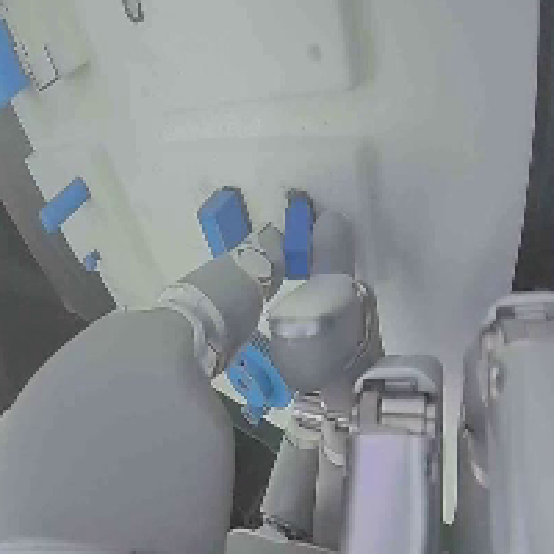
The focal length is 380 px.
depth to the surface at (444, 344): 5.7 inches.
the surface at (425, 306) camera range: 5.6 inches.
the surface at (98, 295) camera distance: 18.2 inches.
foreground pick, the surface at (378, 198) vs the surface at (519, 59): The surface at (519, 59).
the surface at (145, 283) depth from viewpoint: 11.5 inches.
